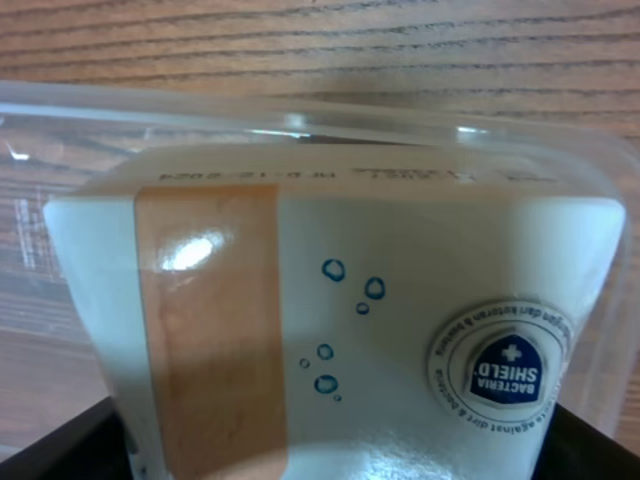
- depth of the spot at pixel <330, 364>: 66 millimetres
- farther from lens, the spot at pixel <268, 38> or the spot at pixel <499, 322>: the spot at pixel <268, 38>
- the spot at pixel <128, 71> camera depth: 181 millimetres
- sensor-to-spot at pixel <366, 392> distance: 67 millimetres
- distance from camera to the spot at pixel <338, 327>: 63 millimetres
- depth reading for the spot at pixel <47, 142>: 195 millimetres
